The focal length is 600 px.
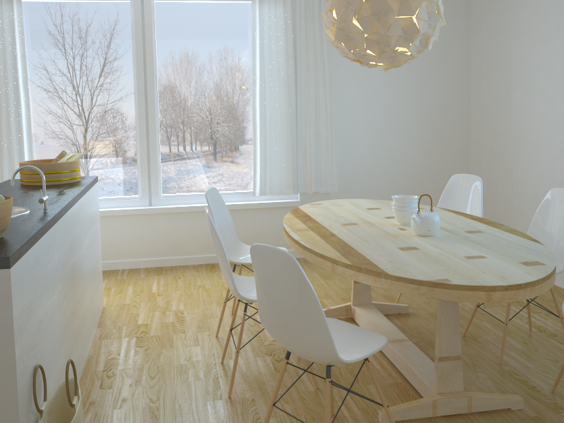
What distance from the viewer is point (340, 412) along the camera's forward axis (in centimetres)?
284

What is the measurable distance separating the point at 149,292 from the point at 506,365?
2623 millimetres

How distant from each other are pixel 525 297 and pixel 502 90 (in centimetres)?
335

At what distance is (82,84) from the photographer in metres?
5.13

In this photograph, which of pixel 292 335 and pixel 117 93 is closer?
pixel 292 335

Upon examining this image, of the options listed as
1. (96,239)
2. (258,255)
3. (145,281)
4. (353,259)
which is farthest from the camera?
(145,281)

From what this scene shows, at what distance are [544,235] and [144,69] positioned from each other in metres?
3.52

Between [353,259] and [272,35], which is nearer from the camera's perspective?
[353,259]

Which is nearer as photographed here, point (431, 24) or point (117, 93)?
point (431, 24)

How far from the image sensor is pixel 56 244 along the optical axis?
2.65 m

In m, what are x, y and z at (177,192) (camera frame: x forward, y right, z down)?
(5.45, -0.96, -0.18)

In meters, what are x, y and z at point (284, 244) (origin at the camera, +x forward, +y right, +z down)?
(5.62, 0.02, 0.30)

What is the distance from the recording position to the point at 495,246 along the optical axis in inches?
113

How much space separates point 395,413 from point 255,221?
3.01 meters

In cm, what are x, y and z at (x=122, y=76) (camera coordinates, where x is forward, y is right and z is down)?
(519, -141, -120)

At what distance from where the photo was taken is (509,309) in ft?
11.0

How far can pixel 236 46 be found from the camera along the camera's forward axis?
5.33 metres

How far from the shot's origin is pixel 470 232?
125 inches

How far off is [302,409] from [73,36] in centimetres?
378

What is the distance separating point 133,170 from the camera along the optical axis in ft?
17.5

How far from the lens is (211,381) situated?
125 inches

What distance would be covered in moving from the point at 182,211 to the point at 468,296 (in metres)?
3.47

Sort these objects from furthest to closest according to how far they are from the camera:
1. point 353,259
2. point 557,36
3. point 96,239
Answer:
point 557,36 → point 96,239 → point 353,259
